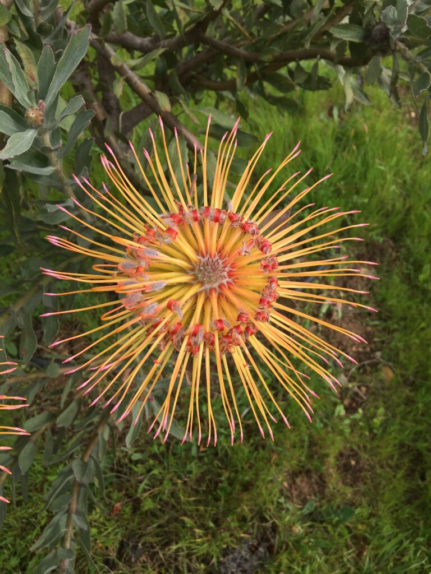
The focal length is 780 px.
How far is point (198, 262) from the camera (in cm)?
26.0
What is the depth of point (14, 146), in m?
0.250
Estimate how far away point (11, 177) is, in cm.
30.6
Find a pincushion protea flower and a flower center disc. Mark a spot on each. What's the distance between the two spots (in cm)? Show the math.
Pincushion protea flower: pixel (207, 287), depth ≈ 25.6 cm
Flower center disc: pixel (200, 280), depth ≈ 25.8 cm
Difference across the image ≈ 0.3 cm
Depth difference = 25.8 - 25.6 = 0.2 cm
Distance = √(difference across the image² + depth difference²) = √(0.3² + 0.2²) = 0.4 cm
